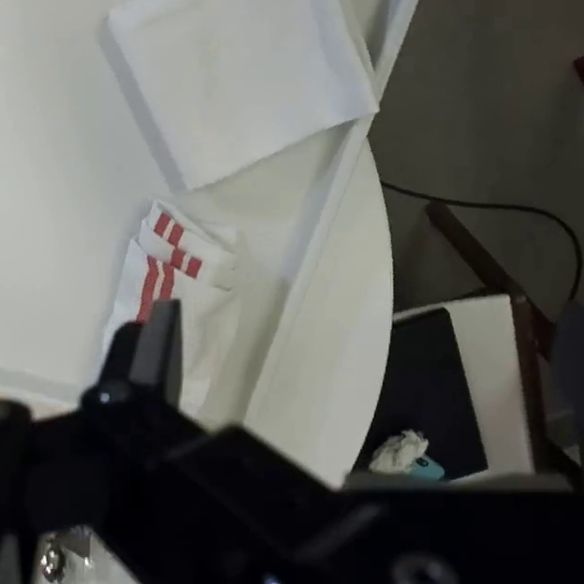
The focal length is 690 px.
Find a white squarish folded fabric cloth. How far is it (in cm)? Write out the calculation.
Location: (244, 61)
Edges: (131, 108), (348, 10)
Size in pixels = sqrt((348 - 131)**2 + (108 - 10)**2) = 238 px
Actual size ~ 17.8 cm
Distance = focal length * actual size / size in pixels = 690 * 17.8 / 238 = 51.6 cm
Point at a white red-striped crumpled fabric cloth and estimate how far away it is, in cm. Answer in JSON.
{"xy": [206, 303], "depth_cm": 55.9}
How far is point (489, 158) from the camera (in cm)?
141.9
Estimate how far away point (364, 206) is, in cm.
56.7
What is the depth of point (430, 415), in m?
1.04
